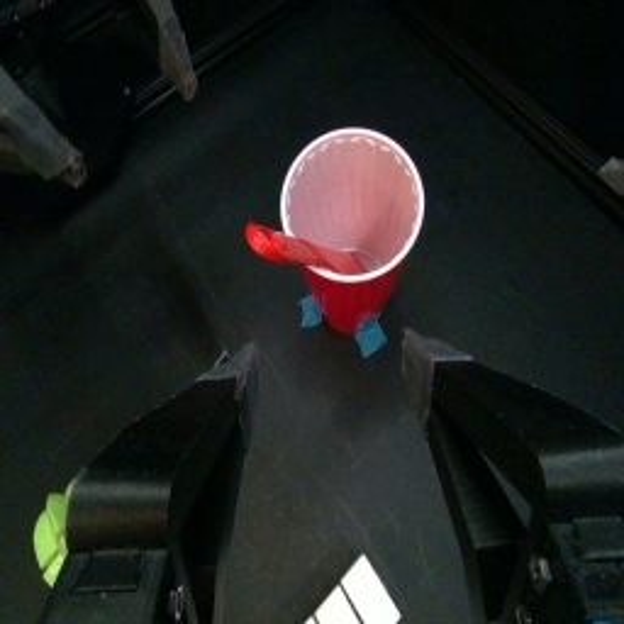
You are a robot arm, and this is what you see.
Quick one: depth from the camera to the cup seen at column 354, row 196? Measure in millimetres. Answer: approximately 321 mm
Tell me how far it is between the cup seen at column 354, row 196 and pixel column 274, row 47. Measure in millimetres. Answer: approximately 289 mm
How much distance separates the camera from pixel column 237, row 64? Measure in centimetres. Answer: approximately 50.6 cm
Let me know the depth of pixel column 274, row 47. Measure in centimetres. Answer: approximately 51.5 cm
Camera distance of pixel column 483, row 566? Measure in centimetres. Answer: approximately 9.9 cm
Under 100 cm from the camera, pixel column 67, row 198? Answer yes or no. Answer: yes
